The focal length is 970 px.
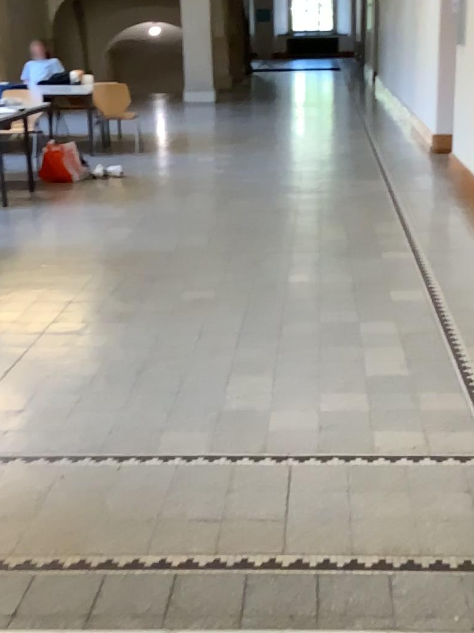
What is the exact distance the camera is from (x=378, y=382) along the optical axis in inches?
161

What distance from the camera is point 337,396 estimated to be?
13.1 feet

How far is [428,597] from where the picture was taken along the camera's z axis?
8.42 ft

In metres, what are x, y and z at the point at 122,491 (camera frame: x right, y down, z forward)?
(-0.38, 0.58, 3.24)

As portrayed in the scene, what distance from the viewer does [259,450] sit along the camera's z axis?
3523 mm

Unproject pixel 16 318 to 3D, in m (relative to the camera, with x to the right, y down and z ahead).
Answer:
(-1.13, 0.01, 5.06)

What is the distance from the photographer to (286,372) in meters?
4.25

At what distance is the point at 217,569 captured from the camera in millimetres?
2751

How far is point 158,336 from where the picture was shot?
15.6 ft

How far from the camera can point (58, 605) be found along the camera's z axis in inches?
102

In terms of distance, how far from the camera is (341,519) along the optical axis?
301 cm
